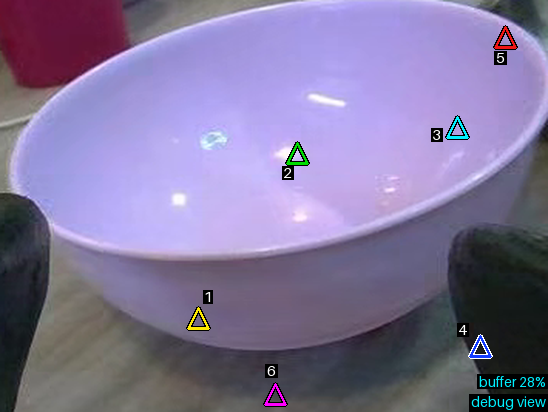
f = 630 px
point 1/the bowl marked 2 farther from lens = The bowl marked 2.
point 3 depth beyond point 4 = 10 cm.
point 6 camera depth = 16 cm.
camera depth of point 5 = 18 cm.
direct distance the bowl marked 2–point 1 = 11 cm.
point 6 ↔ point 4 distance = 8 cm.
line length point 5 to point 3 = 3 cm.
